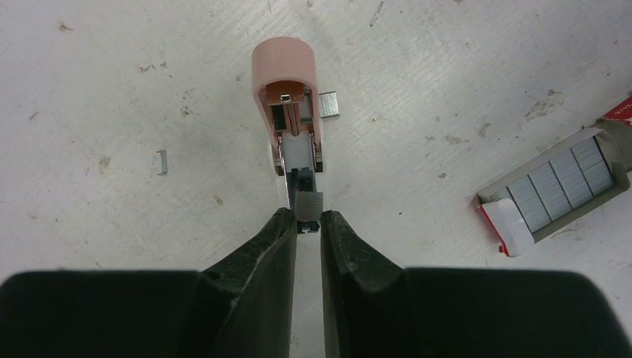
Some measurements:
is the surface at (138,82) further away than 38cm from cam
No
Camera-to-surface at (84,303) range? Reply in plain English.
It's 3.1cm away.
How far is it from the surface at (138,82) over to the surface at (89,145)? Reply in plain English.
Approximately 4.5cm.
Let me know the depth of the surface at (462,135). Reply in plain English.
Close to 17.6cm.
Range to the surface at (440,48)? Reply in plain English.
Estimated at 16.6cm.
